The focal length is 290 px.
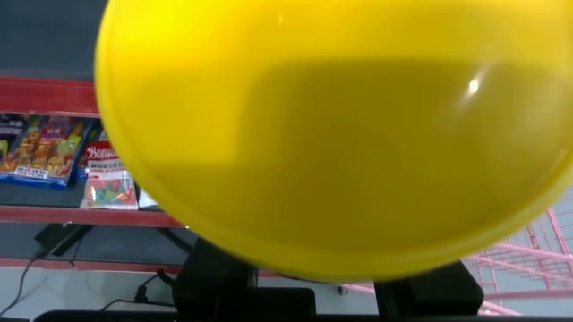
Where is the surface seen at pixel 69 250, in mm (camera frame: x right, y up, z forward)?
(-728, -298, 1006)

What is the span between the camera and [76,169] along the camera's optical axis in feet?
2.275

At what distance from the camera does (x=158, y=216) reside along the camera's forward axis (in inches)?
26.79

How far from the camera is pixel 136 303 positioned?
3.345 feet

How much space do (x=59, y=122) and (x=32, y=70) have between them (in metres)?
0.516

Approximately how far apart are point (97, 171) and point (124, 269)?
51.0cm

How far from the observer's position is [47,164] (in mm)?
680

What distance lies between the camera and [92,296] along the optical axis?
102.6 cm

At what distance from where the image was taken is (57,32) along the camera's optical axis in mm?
341

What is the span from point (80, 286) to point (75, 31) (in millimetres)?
1021

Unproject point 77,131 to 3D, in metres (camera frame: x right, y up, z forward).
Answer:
(-0.505, 0.079, 0.722)

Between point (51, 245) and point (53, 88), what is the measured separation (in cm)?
91.6

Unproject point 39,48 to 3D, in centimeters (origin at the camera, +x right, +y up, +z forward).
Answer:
(-26.8, 12.8, 32.5)

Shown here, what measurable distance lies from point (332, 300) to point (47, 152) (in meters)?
0.953

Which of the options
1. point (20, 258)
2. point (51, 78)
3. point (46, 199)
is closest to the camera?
point (51, 78)

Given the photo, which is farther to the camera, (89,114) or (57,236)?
(57,236)

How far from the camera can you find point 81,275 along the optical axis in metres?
1.046

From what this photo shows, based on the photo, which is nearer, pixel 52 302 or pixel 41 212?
pixel 41 212

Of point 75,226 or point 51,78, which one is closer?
point 51,78

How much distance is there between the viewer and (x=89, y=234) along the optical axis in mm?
1028

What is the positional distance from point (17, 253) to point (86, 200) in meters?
0.572

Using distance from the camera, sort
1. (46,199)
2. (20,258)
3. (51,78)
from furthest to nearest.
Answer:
(20,258) → (46,199) → (51,78)

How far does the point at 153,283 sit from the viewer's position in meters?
1.043
